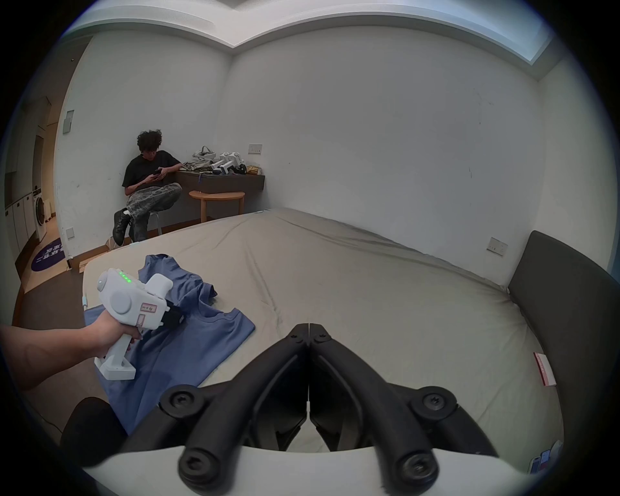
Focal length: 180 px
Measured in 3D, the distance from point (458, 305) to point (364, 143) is 115.7 cm.
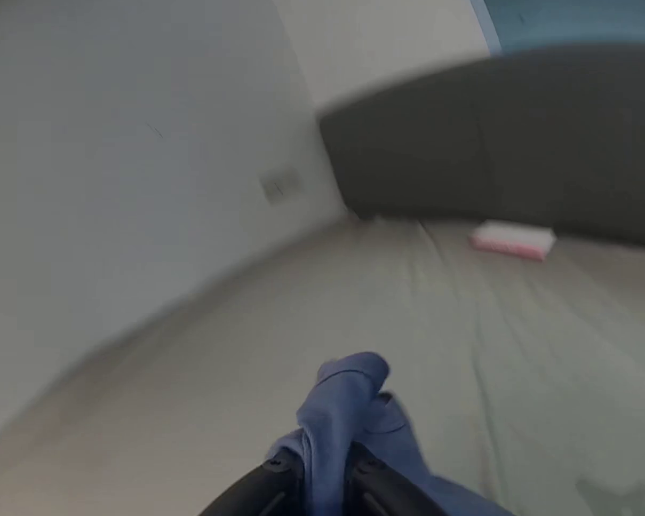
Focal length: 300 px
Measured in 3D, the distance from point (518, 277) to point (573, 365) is 26.8 cm.
